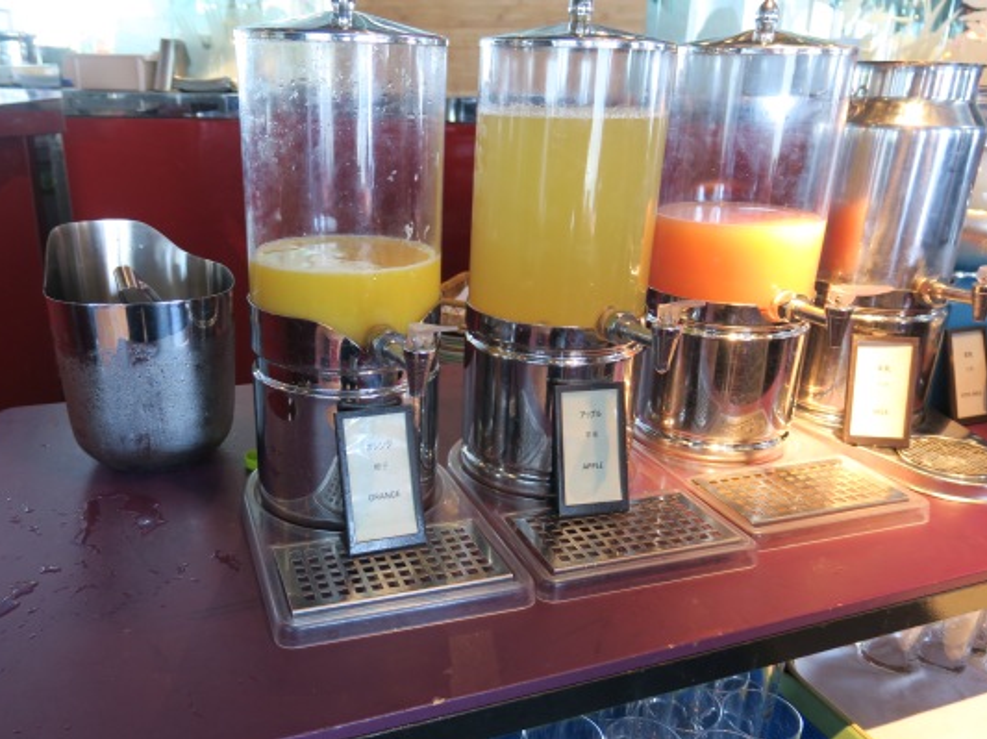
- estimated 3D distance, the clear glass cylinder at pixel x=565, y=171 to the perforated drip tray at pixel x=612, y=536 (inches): 14
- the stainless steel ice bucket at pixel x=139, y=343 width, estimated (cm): 18
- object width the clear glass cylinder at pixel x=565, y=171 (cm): 17
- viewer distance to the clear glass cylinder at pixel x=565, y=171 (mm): 1100
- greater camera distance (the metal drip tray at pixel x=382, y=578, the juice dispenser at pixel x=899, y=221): juice dispenser
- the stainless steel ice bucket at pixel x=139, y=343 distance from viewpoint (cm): 114
